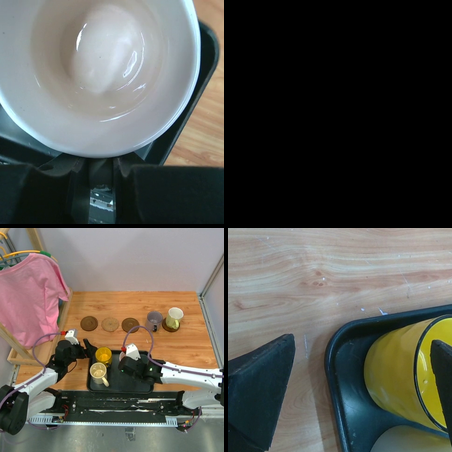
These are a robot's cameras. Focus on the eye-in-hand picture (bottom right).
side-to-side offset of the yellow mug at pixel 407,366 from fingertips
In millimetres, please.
Best guess: 34 millimeters to the right.
